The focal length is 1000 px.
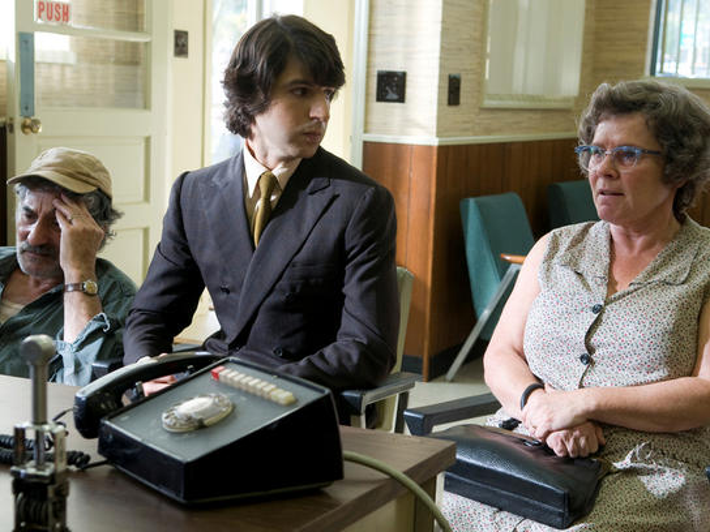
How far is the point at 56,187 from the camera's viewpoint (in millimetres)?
2391

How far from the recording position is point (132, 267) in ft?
14.4

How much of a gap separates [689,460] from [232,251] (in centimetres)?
100

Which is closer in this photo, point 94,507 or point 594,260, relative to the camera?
point 94,507

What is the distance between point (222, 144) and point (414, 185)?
6.87 feet

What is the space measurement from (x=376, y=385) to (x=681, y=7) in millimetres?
4753

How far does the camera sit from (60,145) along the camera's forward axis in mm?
3857

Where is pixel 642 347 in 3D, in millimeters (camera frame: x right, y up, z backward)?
(556, -158, -1937)

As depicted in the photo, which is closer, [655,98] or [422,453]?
[422,453]

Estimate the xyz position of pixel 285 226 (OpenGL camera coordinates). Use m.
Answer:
(-0.14, 0.08, -2.06)

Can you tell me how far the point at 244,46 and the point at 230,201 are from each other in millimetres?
327

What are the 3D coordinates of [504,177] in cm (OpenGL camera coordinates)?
(78, 46, -521)

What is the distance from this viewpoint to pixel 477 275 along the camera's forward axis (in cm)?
451

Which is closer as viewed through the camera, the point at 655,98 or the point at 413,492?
the point at 413,492

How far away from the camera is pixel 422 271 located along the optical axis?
15.0 ft

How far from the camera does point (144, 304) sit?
2185 mm

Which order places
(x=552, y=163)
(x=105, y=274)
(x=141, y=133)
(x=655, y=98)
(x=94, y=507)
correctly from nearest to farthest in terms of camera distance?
1. (x=94, y=507)
2. (x=655, y=98)
3. (x=105, y=274)
4. (x=141, y=133)
5. (x=552, y=163)

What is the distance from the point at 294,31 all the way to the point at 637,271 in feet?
2.82

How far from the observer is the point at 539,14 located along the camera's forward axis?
5326 millimetres

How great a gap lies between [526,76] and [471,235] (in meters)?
1.24

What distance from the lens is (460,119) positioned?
15.4ft

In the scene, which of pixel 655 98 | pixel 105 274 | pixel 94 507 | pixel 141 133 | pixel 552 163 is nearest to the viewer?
pixel 94 507

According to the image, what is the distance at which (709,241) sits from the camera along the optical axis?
2021 mm
